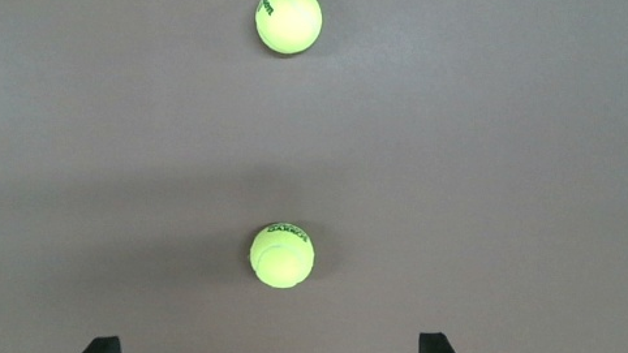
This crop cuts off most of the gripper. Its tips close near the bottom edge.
| the yellow tennis ball @ x=288, y=14 offset above or below gripper aim (wrist camera) | up by 0.161 m |
